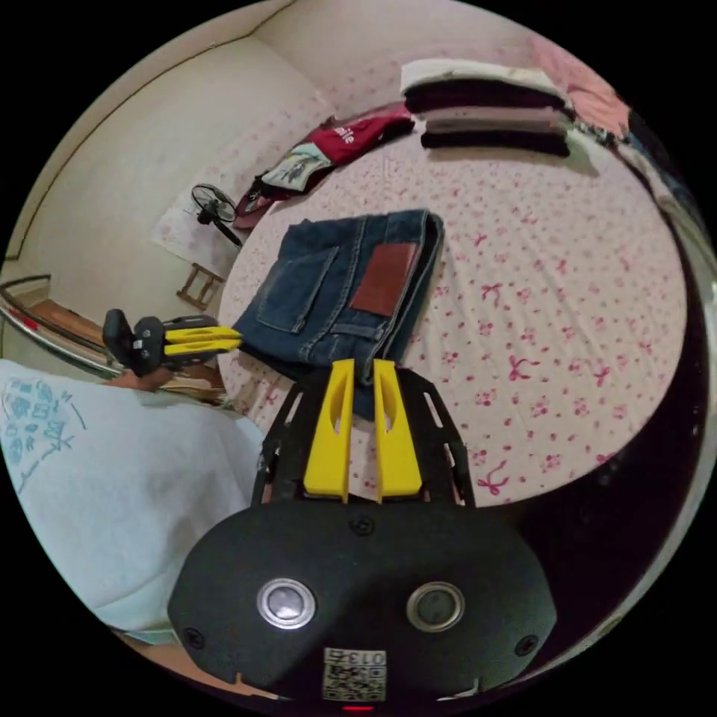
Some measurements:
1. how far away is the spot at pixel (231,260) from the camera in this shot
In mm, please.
1560
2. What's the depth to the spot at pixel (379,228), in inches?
10.2
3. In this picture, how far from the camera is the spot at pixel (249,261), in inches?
23.9
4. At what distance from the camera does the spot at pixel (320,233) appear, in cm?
33.7
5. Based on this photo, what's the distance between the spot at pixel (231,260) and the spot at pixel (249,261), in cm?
136.8
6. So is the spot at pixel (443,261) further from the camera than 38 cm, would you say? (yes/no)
No
